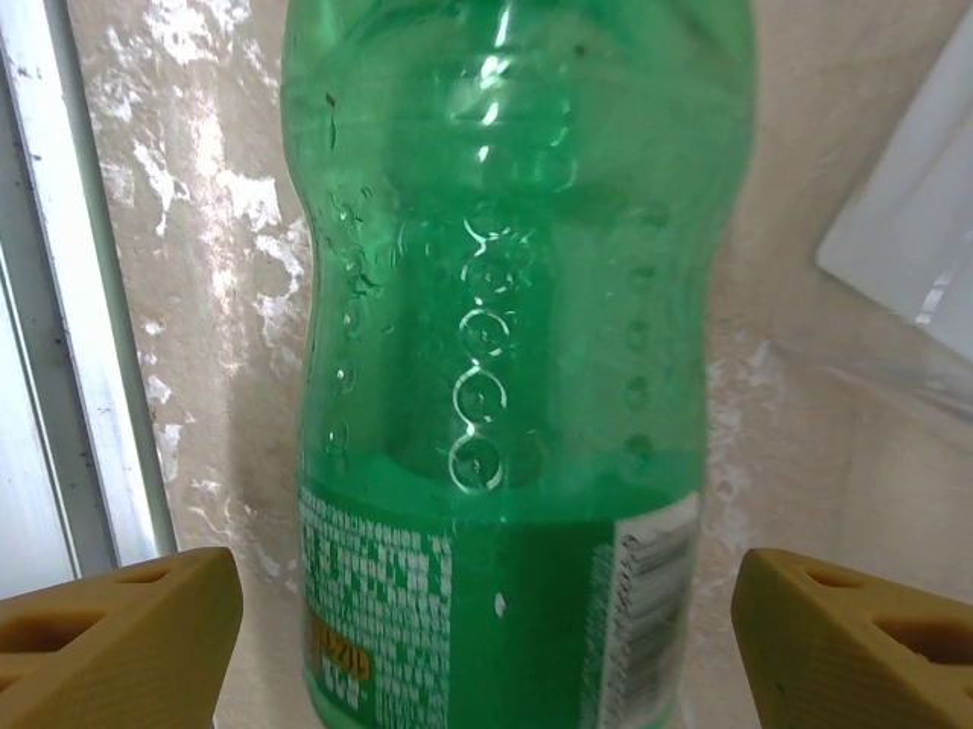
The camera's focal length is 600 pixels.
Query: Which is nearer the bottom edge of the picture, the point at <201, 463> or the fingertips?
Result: the fingertips
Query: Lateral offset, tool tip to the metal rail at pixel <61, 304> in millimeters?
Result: left 82
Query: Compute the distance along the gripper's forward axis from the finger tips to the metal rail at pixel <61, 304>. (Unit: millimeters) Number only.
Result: 37
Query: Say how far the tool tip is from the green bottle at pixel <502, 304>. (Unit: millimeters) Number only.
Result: 48
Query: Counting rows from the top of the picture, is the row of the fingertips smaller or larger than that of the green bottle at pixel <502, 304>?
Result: larger
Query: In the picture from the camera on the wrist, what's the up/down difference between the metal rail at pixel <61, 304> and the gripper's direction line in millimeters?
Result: up 31
